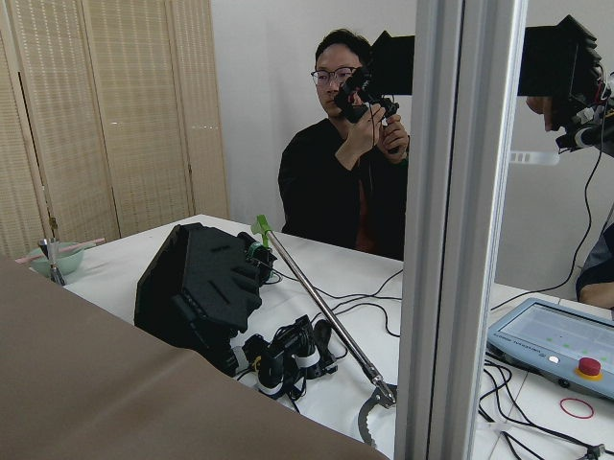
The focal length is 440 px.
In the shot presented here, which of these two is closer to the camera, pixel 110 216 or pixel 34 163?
pixel 34 163

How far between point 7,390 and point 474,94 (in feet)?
2.098

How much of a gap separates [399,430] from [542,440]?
342 mm

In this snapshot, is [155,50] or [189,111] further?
[189,111]

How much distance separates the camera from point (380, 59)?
0.974 m

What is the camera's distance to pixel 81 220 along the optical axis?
178.9cm

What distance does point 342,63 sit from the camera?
1.320 m

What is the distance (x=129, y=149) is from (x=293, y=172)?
3.216 feet

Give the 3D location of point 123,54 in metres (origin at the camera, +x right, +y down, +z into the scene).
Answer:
(-0.806, -0.761, 1.930)

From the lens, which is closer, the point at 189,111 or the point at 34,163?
the point at 34,163

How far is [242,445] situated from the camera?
18.49 inches

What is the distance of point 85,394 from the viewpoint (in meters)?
0.555

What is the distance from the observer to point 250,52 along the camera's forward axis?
290.6 cm

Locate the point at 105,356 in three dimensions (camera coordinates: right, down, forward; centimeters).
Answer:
(-28.8, 18.2, 62.9)

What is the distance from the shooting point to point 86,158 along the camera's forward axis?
1.822 metres

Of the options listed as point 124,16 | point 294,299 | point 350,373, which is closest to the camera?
point 350,373

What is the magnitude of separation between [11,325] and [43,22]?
1301mm

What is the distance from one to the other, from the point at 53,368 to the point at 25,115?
1.225 m

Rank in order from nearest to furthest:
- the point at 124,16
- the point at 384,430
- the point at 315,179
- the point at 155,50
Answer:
the point at 384,430 < the point at 315,179 < the point at 124,16 < the point at 155,50

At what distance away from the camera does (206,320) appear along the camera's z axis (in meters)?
0.712

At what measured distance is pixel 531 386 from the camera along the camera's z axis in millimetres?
712

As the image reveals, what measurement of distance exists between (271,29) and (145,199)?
4.524 feet

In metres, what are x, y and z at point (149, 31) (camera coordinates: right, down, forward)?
(-0.720, -0.895, 2.006)
